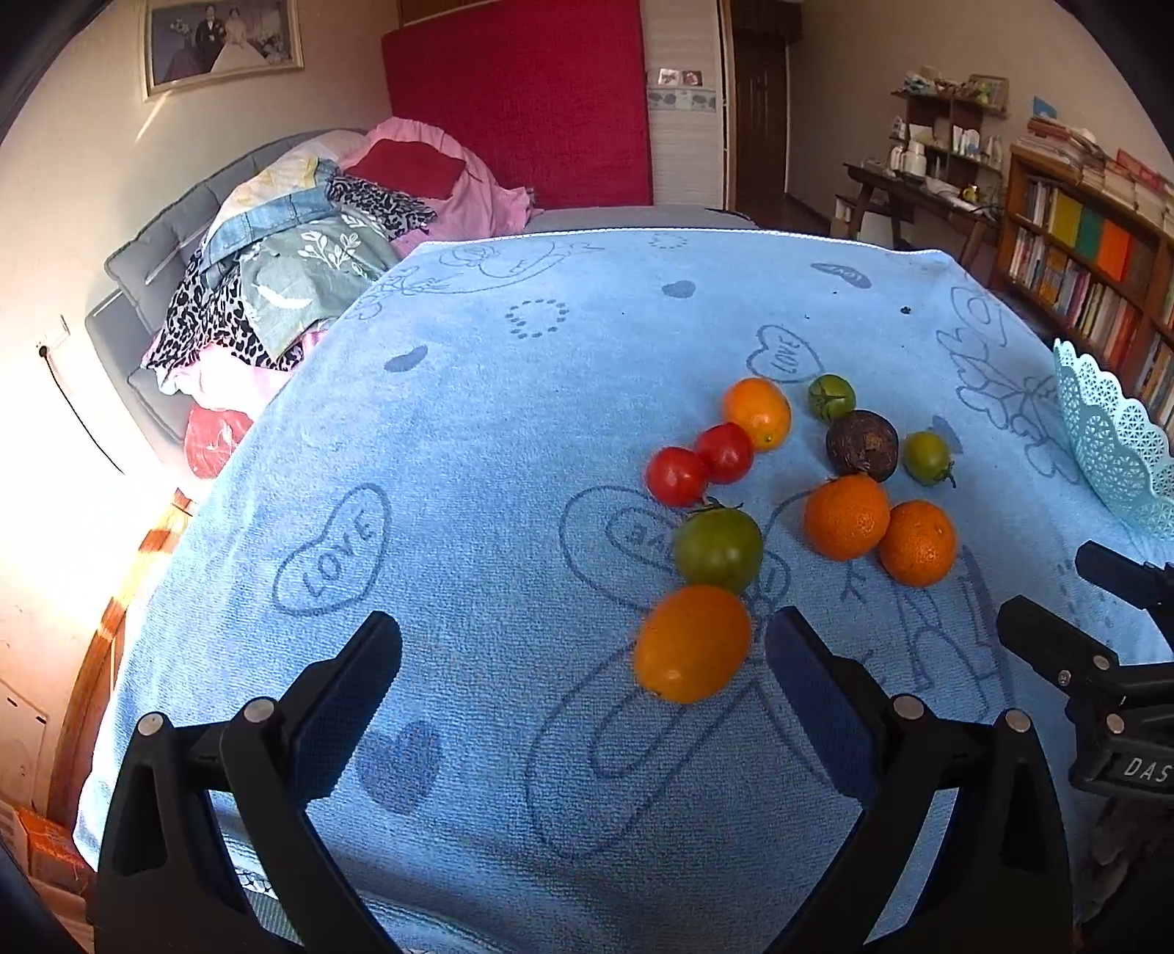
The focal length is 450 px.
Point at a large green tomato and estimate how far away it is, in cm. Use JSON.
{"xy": [717, 549], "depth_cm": 15.4}
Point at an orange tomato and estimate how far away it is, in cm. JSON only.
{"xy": [692, 643], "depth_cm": 12.9}
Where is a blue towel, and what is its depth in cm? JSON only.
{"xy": [478, 456], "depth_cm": 23.0}
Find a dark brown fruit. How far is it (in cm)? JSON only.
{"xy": [861, 445], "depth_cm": 19.4}
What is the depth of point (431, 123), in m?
2.268
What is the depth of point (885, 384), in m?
0.260
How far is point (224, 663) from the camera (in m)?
0.146
